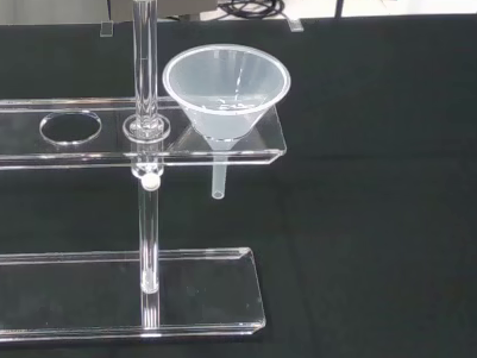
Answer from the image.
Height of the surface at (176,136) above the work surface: 18 cm
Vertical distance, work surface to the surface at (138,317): 0 cm
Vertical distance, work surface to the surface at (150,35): 26 cm
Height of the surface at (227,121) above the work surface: 21 cm
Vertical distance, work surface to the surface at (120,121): 19 cm
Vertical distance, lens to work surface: 49 cm
